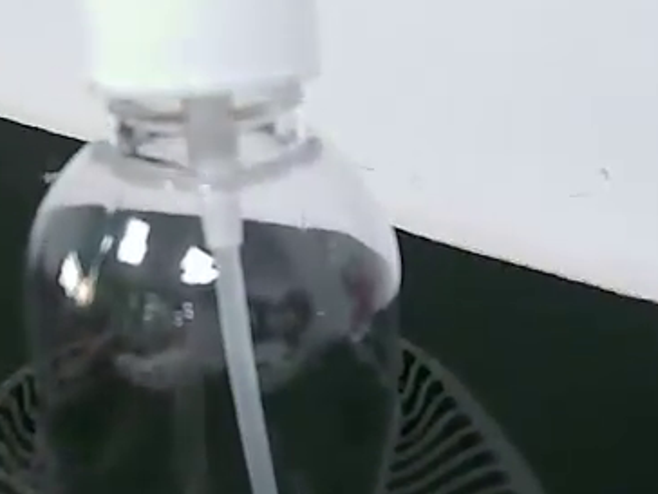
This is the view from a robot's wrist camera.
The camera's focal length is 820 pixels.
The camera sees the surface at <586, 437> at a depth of 19.5 cm.
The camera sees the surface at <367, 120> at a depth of 27.2 cm.
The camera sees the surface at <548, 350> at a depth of 21.8 cm.
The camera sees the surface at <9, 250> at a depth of 24.0 cm.
